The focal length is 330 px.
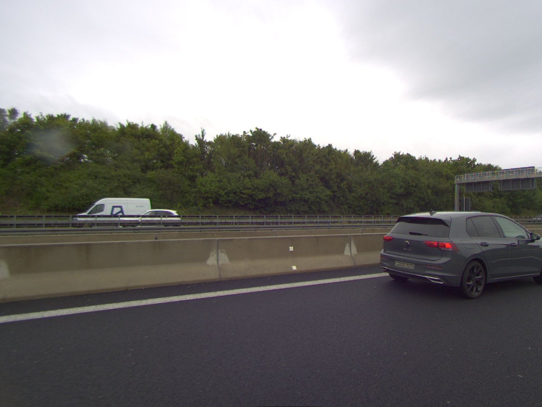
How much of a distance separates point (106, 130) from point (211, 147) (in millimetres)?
13999

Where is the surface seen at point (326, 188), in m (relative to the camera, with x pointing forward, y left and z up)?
(54.19, -9.03, 2.44)

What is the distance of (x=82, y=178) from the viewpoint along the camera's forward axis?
128 feet

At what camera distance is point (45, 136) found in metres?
41.3

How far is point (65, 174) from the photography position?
3877 cm

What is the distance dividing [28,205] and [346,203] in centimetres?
4281

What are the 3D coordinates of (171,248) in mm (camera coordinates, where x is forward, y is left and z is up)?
(6449, 1891, -827)

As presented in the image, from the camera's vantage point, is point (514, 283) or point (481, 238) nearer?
point (481, 238)

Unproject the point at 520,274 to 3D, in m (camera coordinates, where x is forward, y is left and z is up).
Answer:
(6.32, -4.93, -1.34)

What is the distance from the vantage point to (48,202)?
36494mm

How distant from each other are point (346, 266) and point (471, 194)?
79063mm

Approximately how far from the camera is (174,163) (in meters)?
45.6

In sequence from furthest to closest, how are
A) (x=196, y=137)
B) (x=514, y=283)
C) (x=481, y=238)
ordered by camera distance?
1. (x=196, y=137)
2. (x=514, y=283)
3. (x=481, y=238)

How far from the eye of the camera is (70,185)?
3752 centimetres

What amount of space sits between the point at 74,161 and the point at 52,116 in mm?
5945

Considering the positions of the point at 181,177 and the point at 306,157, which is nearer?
the point at 181,177

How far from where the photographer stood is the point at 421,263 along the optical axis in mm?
4965

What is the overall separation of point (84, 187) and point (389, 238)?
39496 millimetres

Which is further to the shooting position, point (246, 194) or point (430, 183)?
point (430, 183)

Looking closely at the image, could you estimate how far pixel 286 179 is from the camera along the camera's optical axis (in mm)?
48310

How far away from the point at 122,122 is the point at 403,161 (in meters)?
51.3

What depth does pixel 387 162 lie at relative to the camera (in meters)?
59.5

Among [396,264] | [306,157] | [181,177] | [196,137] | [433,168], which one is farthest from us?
[433,168]
